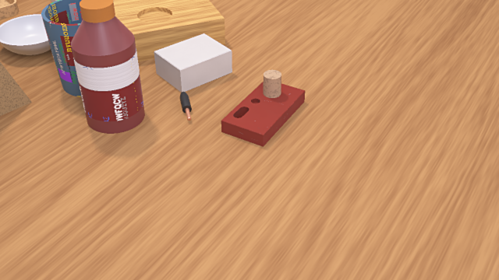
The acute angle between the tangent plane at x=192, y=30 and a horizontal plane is 90°.
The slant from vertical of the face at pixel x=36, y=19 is 24°.
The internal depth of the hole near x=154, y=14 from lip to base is 0.6 cm.
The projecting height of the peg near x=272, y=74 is 2.3 cm.
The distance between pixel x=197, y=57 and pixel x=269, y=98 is 9.8 cm.
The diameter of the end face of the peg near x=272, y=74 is 1.9 cm.
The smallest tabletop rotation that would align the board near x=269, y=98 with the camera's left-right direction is 60°.
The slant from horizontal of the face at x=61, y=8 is 89°.
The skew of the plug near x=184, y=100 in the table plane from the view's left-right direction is 78°.
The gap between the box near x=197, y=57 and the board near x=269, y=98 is 5.2 cm.
